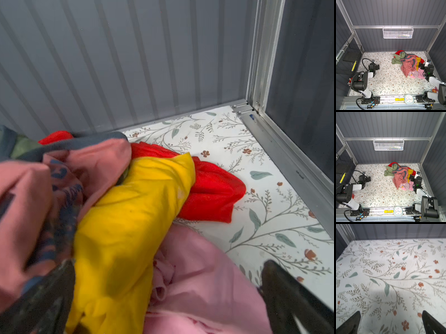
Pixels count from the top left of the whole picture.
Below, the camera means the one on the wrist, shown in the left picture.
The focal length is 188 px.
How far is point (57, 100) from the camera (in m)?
0.432
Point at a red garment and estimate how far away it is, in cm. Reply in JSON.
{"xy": [212, 192], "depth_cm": 26.5}
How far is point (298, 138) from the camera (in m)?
0.382
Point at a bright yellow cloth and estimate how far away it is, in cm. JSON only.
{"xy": [131, 223], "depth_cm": 16.1}
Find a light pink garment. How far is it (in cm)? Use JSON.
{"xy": [203, 286], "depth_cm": 18.6}
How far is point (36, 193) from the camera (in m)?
0.129
